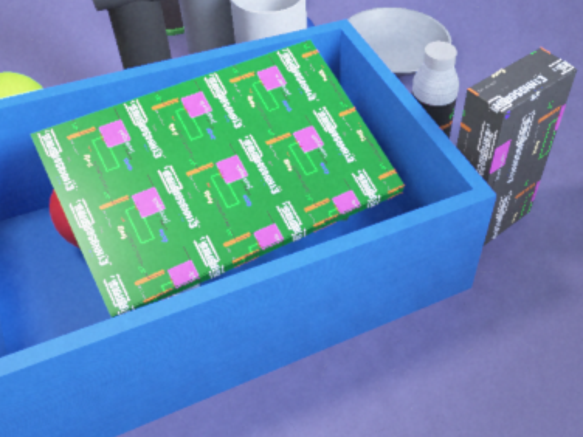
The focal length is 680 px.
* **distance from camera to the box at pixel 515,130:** 51.3 cm.
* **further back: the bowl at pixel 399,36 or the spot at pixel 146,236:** The bowl at pixel 399,36.
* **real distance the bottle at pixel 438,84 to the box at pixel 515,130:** 14.2 cm.
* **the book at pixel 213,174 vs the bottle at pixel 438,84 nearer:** The book.
